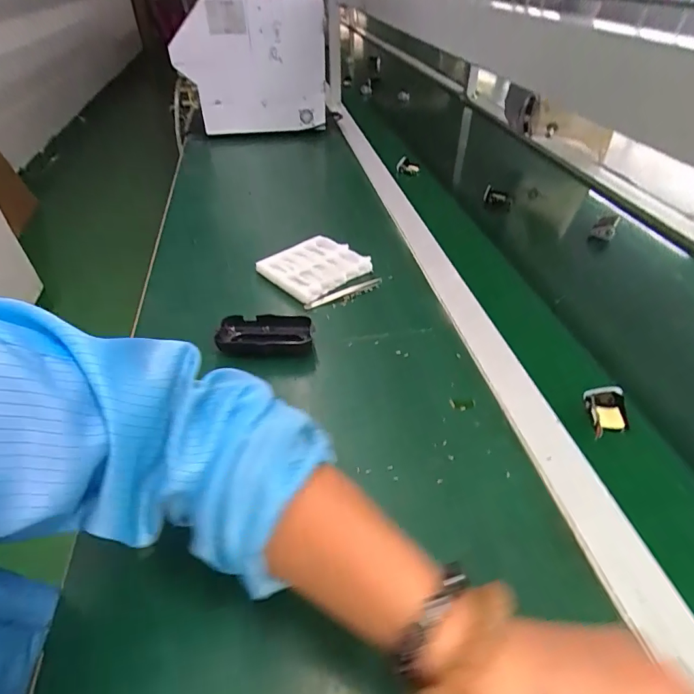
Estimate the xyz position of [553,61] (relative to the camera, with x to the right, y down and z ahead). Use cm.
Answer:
(48.2, -66.6, 101.0)

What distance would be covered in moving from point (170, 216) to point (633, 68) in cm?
118.7

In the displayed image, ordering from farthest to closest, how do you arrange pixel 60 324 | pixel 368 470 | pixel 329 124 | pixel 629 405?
pixel 329 124, pixel 629 405, pixel 368 470, pixel 60 324

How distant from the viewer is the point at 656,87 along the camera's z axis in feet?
3.515

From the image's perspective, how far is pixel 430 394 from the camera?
1.502 feet

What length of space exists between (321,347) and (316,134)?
75.8 cm

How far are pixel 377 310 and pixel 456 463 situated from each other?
0.235 metres

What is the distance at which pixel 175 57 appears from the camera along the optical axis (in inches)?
32.67

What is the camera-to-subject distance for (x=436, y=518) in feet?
1.195

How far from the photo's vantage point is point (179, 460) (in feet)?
0.761

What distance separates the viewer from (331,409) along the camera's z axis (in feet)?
1.478

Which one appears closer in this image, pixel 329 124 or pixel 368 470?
pixel 368 470

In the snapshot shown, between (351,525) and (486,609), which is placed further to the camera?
(351,525)

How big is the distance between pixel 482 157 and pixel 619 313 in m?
1.017

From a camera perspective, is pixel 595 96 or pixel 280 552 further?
pixel 595 96

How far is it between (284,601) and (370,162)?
111.9 cm

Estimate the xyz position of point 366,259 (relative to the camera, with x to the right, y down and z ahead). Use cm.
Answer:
(2.8, -12.6, 62.5)

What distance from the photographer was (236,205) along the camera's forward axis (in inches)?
39.86

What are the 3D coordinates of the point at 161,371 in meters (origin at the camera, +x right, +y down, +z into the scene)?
(-0.107, 0.014, 0.250)

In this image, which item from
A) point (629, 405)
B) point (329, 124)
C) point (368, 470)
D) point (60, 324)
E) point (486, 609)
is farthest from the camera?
point (329, 124)

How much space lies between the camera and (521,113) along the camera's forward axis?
90.0 centimetres

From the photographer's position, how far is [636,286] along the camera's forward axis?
60.4 centimetres

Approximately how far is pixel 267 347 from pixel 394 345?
5.89 inches
